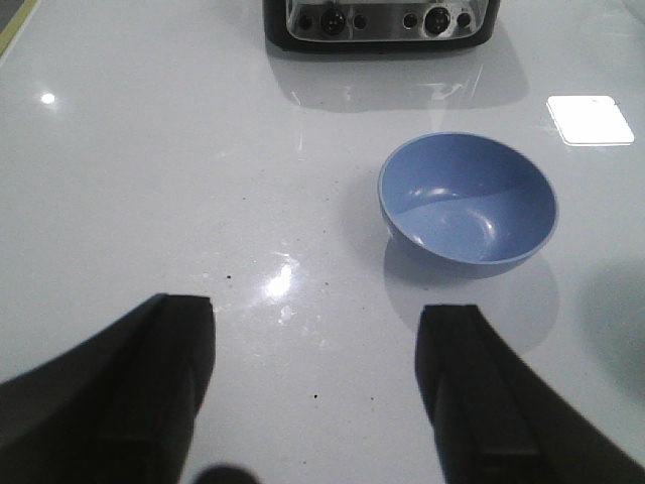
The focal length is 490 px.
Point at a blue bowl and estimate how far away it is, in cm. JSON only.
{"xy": [469, 207], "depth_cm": 43.3}
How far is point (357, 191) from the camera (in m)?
0.45
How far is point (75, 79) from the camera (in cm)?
55.3
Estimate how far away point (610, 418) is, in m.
0.33
